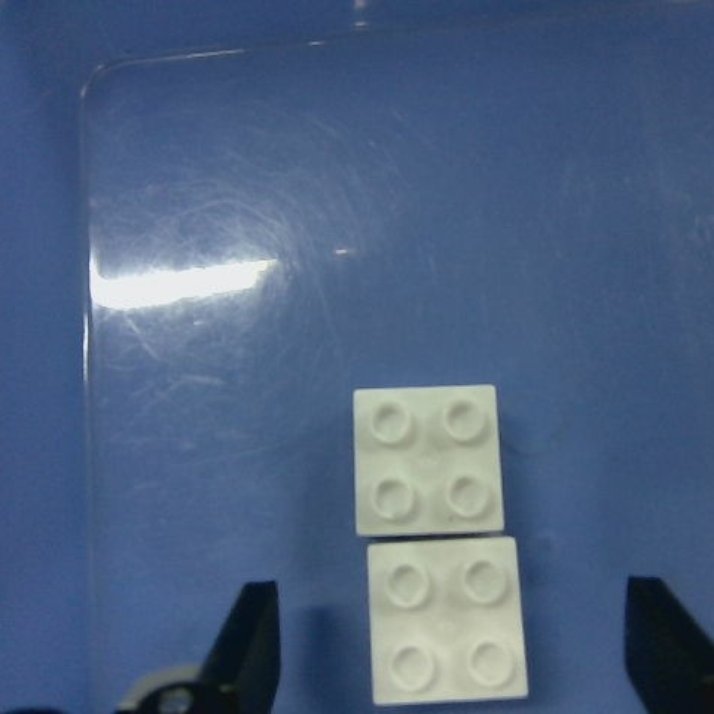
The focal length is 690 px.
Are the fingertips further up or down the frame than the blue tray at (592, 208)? Down.
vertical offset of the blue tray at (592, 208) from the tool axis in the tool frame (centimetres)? Up by 9.4 cm.
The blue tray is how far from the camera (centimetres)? ~18.3 cm.
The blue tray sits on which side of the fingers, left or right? Right.
